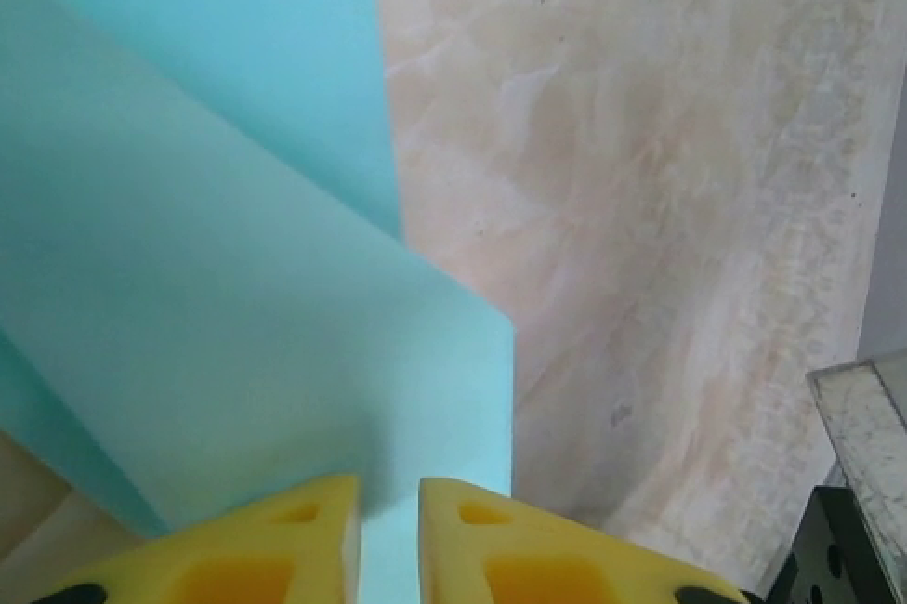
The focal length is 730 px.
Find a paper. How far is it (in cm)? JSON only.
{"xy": [242, 339], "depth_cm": 8.6}
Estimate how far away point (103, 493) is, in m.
0.082
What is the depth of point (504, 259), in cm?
14.0
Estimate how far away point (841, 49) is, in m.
0.331
